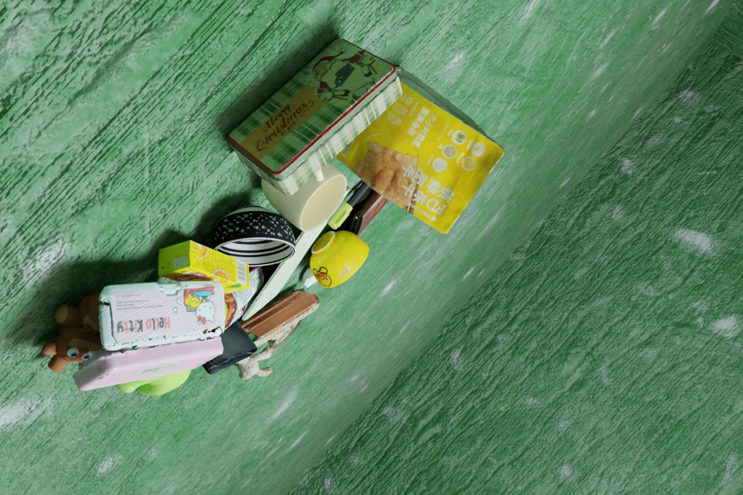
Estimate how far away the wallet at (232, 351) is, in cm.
107.9
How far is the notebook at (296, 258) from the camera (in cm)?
110.0
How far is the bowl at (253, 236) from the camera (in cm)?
90.6
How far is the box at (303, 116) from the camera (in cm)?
77.9
